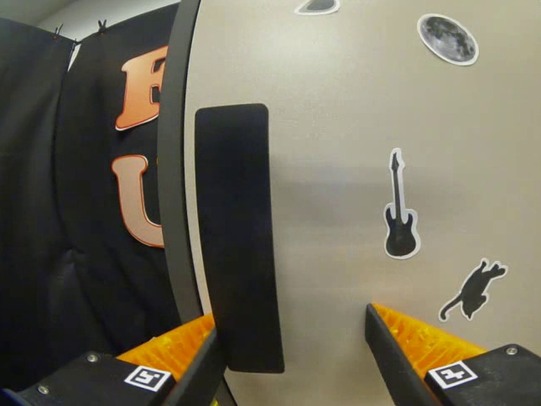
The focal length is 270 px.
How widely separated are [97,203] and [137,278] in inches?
11.18

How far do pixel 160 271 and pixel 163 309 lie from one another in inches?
5.79

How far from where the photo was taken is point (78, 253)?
71.6cm

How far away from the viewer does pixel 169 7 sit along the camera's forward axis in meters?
0.687

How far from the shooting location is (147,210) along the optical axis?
2.316 feet

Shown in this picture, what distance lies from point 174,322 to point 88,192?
0.522m

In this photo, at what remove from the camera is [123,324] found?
2.416 ft

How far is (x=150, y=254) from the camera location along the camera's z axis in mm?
717

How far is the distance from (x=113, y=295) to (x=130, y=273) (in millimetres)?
129

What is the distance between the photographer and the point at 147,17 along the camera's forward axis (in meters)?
0.697

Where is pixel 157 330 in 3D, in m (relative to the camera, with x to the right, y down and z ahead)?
(-0.373, 0.463, 0.741)

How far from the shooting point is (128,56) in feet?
2.310

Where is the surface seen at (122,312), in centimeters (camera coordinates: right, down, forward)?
(-49.3, 40.7, 74.0)

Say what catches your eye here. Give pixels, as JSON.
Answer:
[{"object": "dark handle", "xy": [237, 237]}]

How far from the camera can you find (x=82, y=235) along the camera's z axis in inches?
28.56
